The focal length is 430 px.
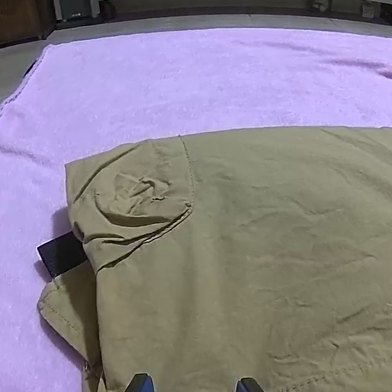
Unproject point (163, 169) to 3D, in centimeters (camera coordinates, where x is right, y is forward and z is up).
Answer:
(-1.7, 21.9, 1.4)

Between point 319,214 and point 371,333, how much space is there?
0.061 meters

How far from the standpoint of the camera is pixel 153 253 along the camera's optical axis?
18.1 cm

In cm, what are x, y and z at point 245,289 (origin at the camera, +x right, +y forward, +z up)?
(2.0, 16.9, -3.7)

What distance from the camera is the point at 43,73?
1.603 feet

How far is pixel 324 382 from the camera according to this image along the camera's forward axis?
0.471 feet

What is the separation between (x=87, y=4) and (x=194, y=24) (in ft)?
1.962

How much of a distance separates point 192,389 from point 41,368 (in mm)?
76

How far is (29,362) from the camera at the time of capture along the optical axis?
0.576ft

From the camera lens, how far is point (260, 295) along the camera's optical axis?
166mm

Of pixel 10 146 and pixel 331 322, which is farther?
pixel 10 146

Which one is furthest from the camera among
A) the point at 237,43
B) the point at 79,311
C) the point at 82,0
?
the point at 82,0

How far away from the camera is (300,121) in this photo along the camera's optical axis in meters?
0.351

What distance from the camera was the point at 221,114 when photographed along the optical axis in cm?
36.2

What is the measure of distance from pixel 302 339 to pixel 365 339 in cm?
2.6

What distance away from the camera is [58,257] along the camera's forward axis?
222mm

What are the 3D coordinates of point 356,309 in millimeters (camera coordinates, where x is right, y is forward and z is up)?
(65, 161, -44)

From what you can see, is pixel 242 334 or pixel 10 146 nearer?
pixel 242 334

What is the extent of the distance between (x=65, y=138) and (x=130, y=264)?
0.664 ft

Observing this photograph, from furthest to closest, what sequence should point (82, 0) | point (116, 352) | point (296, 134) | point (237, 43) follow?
point (82, 0)
point (237, 43)
point (296, 134)
point (116, 352)

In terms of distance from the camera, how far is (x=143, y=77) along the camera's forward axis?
443mm

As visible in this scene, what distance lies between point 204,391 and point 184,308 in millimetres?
34

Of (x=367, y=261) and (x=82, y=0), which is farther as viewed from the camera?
(x=82, y=0)
